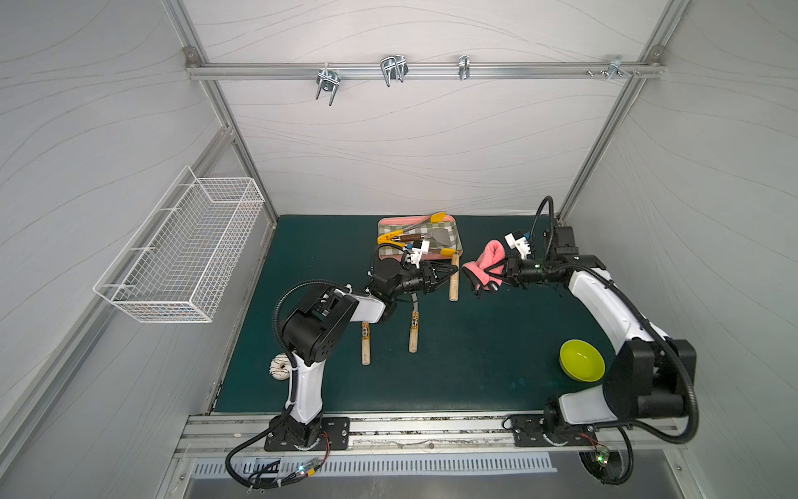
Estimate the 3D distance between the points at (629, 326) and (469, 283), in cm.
40.8
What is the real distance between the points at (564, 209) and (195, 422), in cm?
140.0
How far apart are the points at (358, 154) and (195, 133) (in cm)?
46.7
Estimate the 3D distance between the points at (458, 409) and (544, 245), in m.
0.472
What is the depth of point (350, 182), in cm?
113.9
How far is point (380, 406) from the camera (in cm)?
79.7
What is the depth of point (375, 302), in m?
0.699
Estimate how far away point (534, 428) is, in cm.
75.3
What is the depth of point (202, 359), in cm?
82.4
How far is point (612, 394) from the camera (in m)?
0.475
